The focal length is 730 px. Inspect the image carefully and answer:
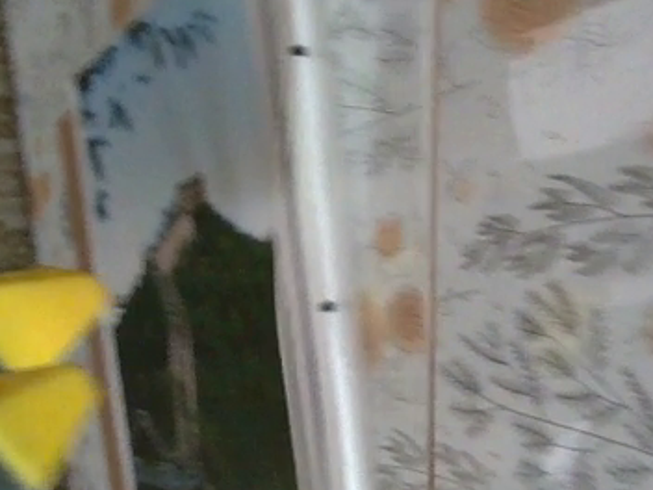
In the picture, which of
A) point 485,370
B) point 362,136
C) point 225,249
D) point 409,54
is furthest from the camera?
point 225,249

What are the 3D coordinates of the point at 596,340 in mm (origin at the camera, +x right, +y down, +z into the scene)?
(92, 32, 237)

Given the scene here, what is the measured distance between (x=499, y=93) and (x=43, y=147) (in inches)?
21.56

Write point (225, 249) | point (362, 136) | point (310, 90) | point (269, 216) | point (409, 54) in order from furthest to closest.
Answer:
point (225, 249)
point (269, 216)
point (310, 90)
point (362, 136)
point (409, 54)

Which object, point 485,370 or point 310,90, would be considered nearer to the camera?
point 485,370

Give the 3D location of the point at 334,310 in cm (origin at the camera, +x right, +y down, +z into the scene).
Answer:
(0.5, 3.2, 34.8)

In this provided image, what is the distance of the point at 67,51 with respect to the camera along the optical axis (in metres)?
0.635

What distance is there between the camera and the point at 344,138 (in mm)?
344

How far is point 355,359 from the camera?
349mm

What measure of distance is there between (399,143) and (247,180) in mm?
129

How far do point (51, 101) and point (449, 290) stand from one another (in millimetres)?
505

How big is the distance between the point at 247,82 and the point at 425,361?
19.1 centimetres

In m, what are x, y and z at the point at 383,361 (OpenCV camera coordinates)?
(0.026, 0.054, 0.332)

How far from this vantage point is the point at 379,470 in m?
0.340

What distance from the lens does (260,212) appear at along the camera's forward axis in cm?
40.9

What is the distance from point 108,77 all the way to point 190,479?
30.0 centimetres

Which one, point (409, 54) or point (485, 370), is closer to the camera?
point (485, 370)

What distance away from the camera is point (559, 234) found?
248mm

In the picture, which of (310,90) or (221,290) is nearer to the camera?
(310,90)

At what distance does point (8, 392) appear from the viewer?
0.235 m

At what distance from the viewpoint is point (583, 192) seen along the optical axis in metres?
0.239

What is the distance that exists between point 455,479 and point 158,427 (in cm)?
31.0

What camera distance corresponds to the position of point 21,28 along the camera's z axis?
73.1 centimetres
